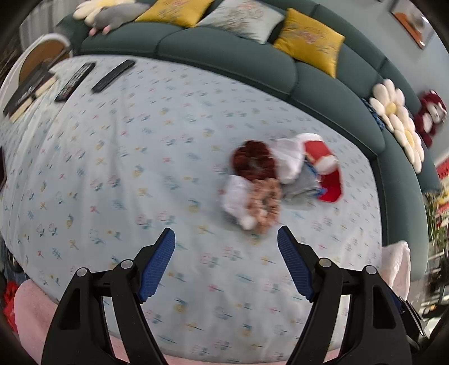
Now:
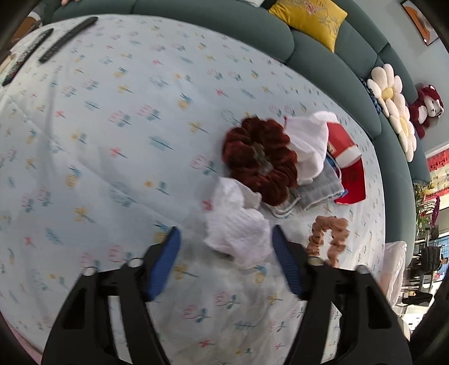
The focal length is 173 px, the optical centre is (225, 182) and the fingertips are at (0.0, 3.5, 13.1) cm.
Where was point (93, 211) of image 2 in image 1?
[151, 191]
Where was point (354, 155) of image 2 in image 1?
[329, 162]
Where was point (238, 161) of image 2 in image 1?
[240, 166]
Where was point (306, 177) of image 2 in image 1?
[285, 176]
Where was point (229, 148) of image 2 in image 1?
[235, 159]
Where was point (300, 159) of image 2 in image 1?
[279, 164]
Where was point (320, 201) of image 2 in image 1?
[299, 193]
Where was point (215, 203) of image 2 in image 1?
[227, 189]
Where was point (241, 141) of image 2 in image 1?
[243, 155]
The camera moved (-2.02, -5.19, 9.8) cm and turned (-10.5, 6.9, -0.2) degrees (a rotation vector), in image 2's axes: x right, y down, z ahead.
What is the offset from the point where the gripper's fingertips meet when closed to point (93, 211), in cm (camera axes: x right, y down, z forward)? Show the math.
Same point in image 1: (151, 191)
Lens distortion: too large to triangulate
Estimated depth ≈ 11.1 cm
Right of the camera ≈ -10.9 cm
Down from the camera ≈ 2.4 cm
Offset = (right, down, depth) - fingertips = (-10.9, 2.4, 11.1) - (0.0, 3.5, 13.1) = (-10.9, -1.1, -2.0) cm
Would closing now pinch that exact spot? no
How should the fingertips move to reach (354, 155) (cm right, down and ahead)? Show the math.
Same point in image 1: (329, 162)
Lens distortion: too large to triangulate
Estimated depth ≈ 19.3 cm
Right of the camera ≈ 18.3 cm
Down from the camera ≈ -3.9 cm
Offset = (right, down, depth) - fingertips = (18.3, -3.9, 19.3) - (0.0, 3.5, 13.1) = (18.3, -7.4, 6.2) cm
Would closing now pinch that exact spot? no
